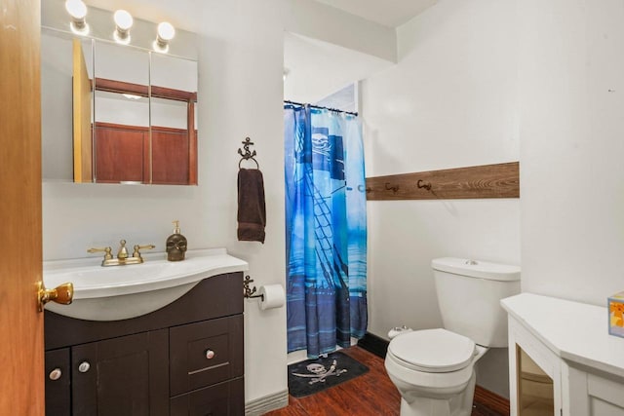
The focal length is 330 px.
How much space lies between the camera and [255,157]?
1864 millimetres

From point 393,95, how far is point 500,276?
1487 millimetres

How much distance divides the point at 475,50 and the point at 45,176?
2277 mm

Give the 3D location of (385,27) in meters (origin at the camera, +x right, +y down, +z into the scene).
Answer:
(0.54, -1.32, 2.38)

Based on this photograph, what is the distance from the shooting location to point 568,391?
884mm

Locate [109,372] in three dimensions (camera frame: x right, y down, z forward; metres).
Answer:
(-0.71, 0.58, 1.15)

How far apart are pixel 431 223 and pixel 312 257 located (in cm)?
86

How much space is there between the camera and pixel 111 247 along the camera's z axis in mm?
1493

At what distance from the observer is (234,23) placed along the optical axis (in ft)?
5.91

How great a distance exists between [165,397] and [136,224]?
0.77 metres

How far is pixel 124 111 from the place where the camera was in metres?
1.52

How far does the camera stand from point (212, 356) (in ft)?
4.45

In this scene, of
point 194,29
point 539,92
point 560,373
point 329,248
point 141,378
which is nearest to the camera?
point 560,373

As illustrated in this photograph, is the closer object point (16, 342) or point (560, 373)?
point (16, 342)

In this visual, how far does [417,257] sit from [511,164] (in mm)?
857

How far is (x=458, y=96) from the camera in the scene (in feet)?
6.56

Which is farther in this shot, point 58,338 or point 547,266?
point 547,266

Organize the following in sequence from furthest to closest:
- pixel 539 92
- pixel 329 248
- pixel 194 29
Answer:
pixel 329 248 → pixel 194 29 → pixel 539 92

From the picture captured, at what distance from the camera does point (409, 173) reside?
233 cm

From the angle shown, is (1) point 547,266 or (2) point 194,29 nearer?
(1) point 547,266

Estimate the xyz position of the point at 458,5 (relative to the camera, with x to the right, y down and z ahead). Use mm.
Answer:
(900, -1244, 1998)

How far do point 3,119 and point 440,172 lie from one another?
2.07m

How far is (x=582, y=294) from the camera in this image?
1.30 m
